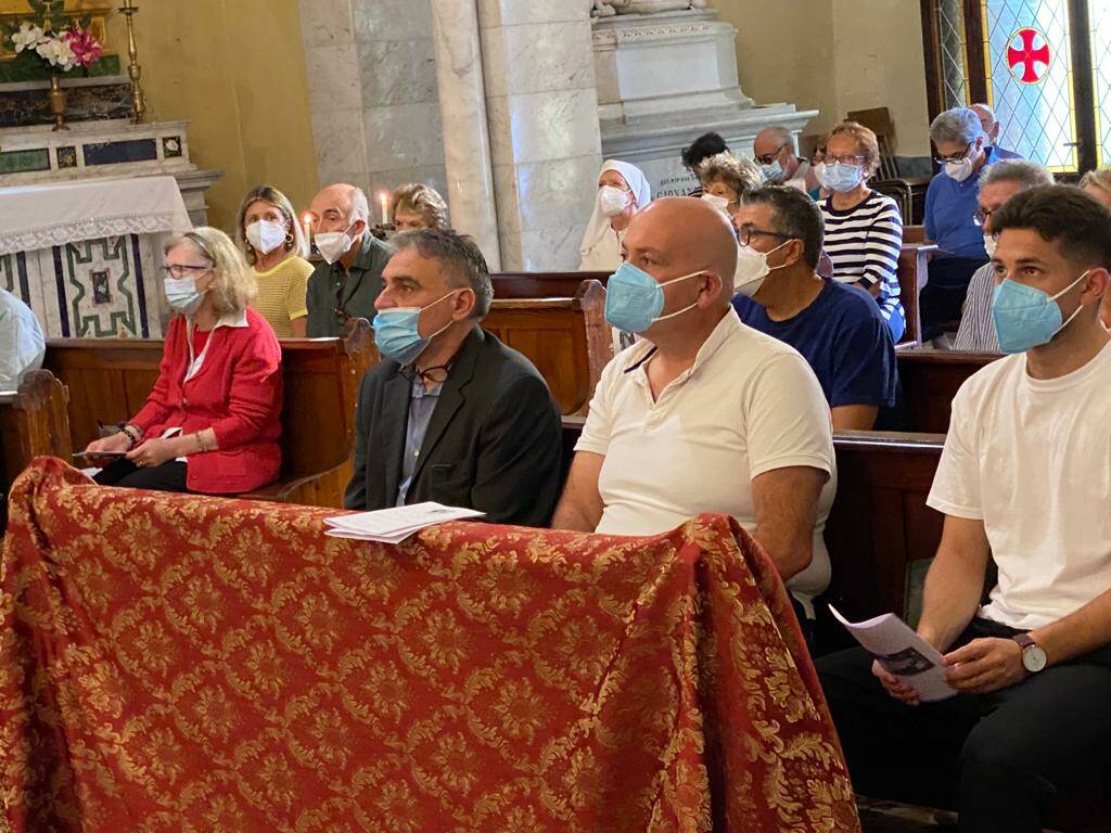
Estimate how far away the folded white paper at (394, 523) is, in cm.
248.8
